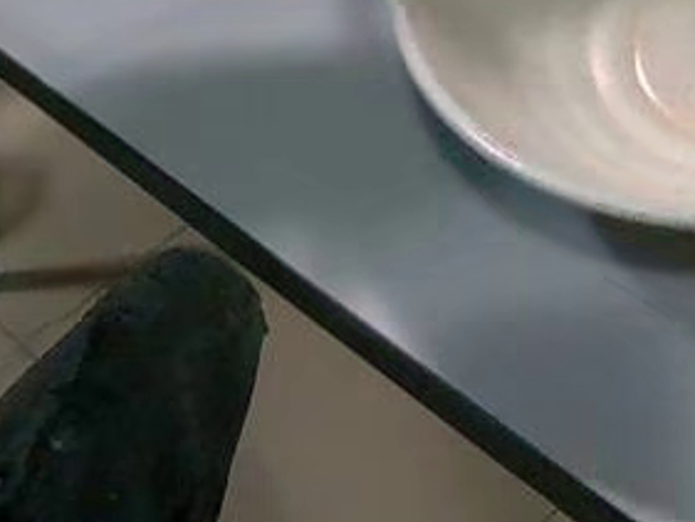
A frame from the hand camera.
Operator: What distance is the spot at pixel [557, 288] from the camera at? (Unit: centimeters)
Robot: About 20.0 cm
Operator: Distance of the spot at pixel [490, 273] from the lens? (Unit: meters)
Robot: About 0.207 m
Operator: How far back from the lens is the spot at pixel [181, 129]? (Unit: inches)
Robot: About 10.2 in
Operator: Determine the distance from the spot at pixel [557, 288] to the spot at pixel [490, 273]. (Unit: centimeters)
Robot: About 1.5 cm
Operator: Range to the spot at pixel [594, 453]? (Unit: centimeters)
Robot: About 17.6 cm
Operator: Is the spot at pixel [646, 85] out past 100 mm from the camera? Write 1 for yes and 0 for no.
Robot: 1
